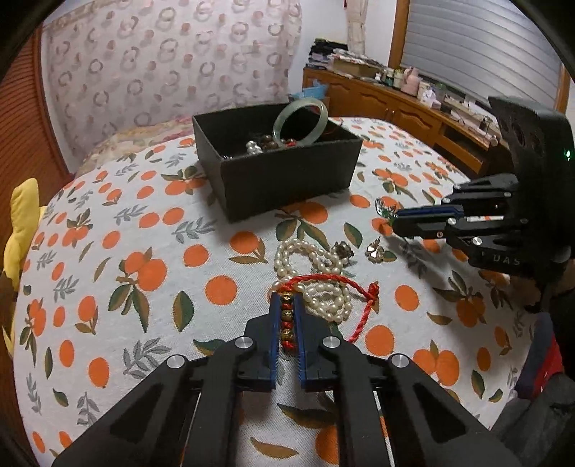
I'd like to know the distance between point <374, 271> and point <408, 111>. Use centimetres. approx. 148.6 centimetres
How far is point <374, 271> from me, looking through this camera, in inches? approx. 6.1 inches
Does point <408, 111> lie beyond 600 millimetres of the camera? yes
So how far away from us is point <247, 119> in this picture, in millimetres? approx. 227 millimetres
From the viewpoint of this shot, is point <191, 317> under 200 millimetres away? yes
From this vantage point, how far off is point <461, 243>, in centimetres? approx. 11.3 centimetres
